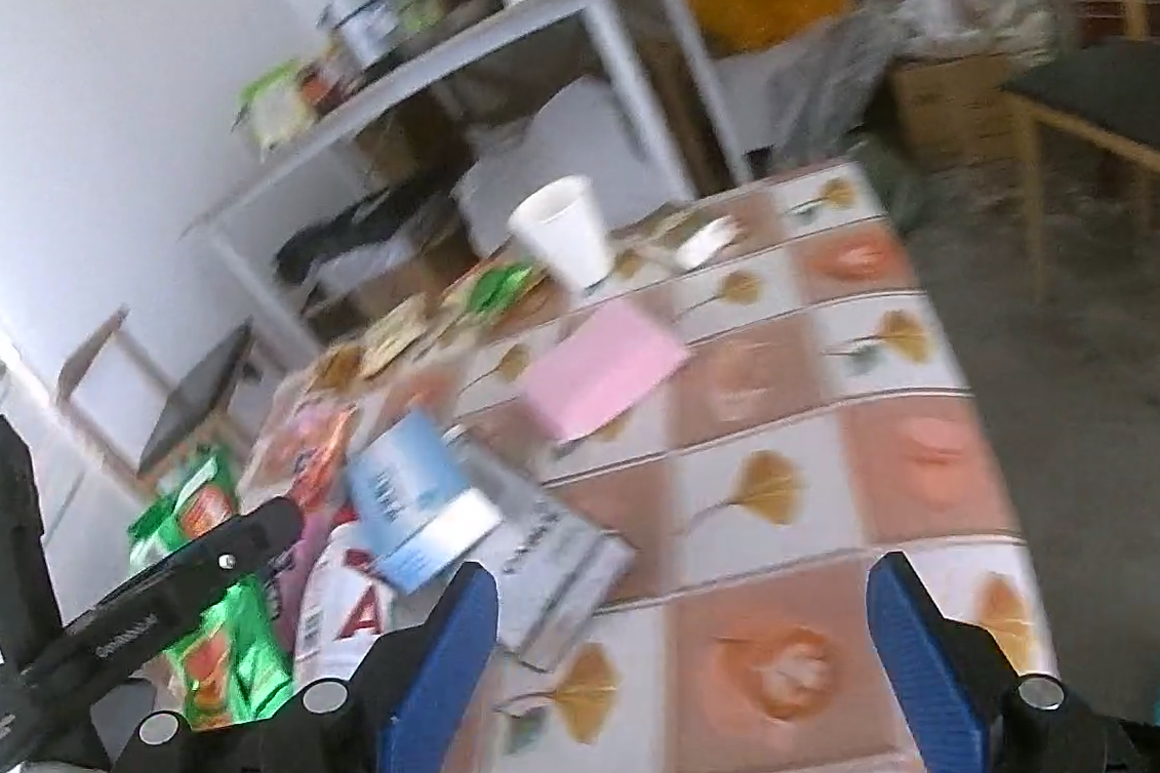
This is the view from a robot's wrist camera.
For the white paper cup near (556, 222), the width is 2.6in.
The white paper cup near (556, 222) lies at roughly 20.2in from the camera.
